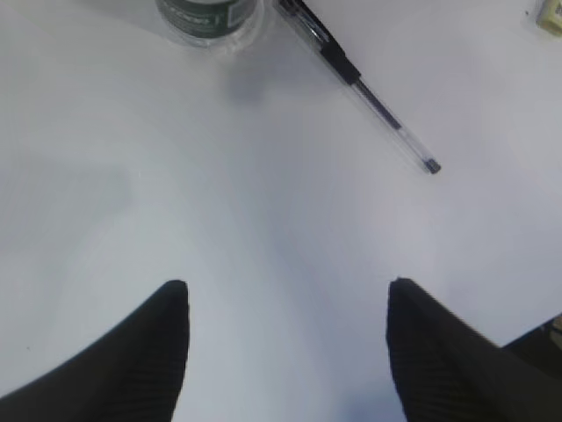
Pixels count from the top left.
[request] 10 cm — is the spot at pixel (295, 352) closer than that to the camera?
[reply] No.
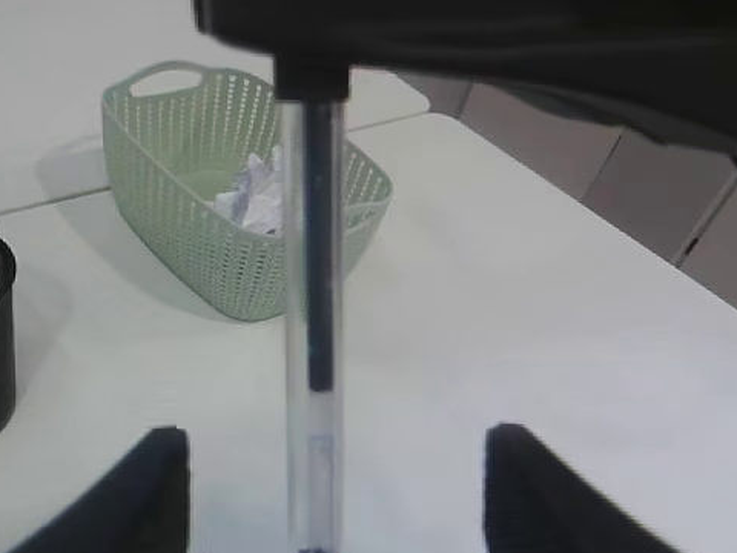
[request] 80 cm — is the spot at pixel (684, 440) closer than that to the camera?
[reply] Yes.
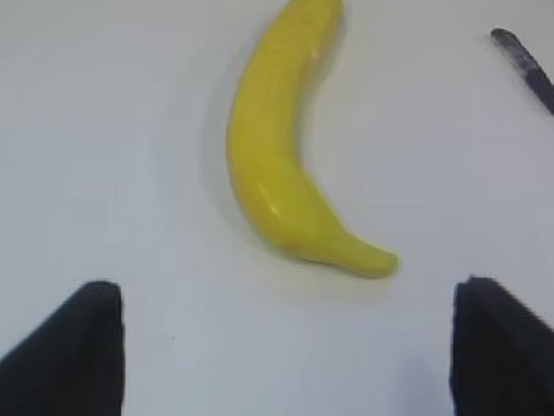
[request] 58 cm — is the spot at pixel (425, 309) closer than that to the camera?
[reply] Yes.
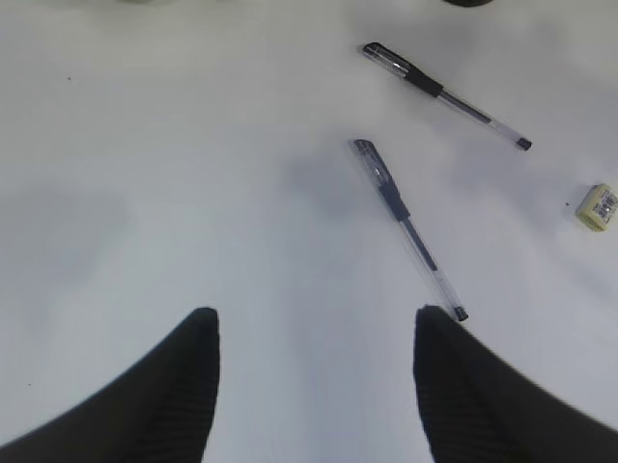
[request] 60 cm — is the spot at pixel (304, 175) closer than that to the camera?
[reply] Yes.
